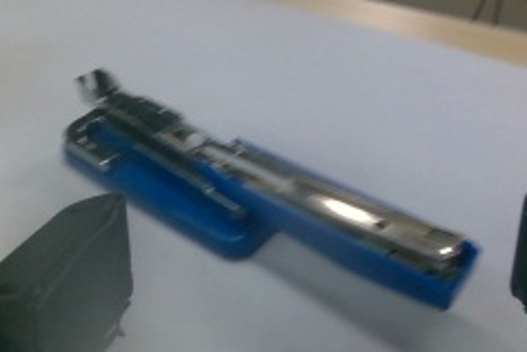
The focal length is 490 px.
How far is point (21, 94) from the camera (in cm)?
32.2
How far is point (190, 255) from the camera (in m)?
0.209
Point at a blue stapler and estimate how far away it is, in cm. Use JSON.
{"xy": [232, 194], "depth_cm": 20.2}
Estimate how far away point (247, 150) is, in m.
0.210
